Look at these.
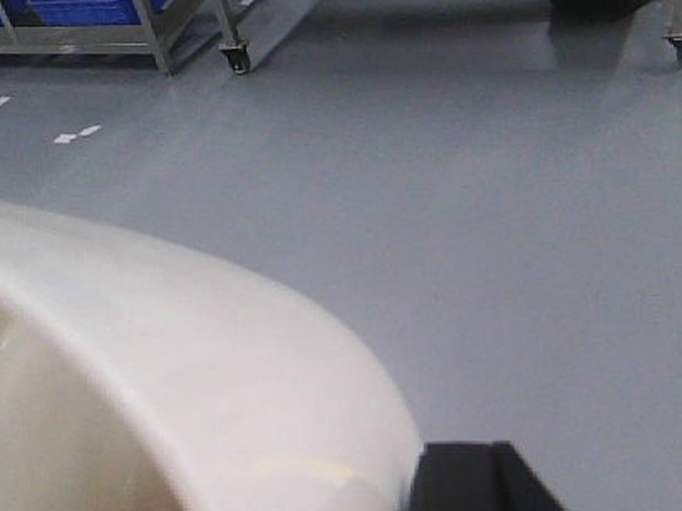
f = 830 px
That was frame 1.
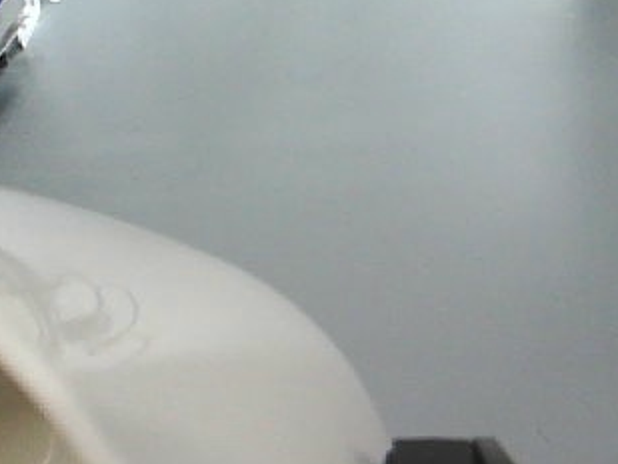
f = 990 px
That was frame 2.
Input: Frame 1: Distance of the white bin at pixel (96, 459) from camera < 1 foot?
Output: yep
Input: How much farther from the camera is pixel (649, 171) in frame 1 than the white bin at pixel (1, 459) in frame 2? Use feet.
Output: 5.4 feet
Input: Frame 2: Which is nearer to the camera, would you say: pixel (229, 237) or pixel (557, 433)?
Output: pixel (557, 433)
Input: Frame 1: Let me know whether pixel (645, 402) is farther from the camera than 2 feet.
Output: yep
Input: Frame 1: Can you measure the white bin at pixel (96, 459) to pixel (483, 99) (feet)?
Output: 7.1 feet
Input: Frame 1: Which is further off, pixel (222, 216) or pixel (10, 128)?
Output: pixel (10, 128)
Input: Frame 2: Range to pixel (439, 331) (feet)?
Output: 5.0 feet
